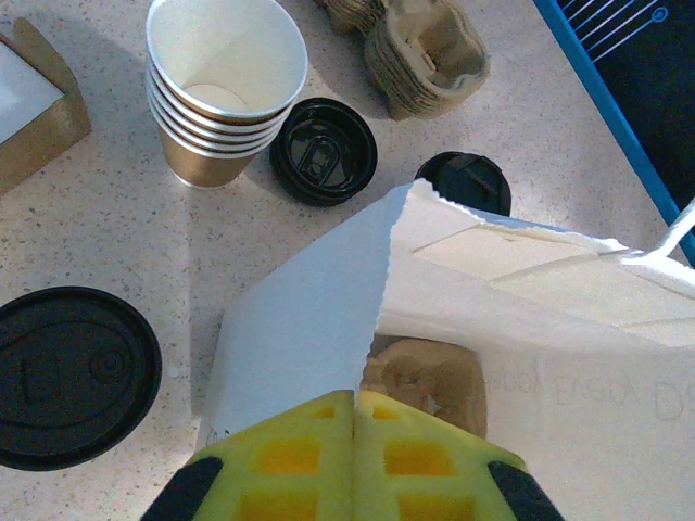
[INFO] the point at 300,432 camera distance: 7.2 centimeters
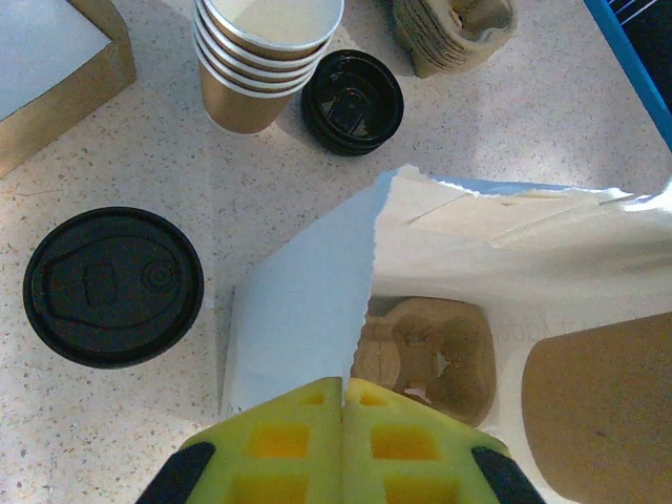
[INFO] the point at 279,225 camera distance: 35.7 centimeters
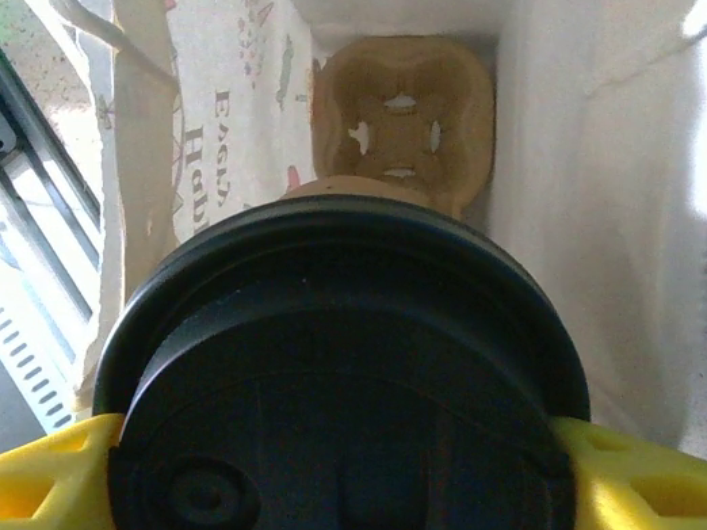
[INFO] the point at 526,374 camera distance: 8.2 centimeters
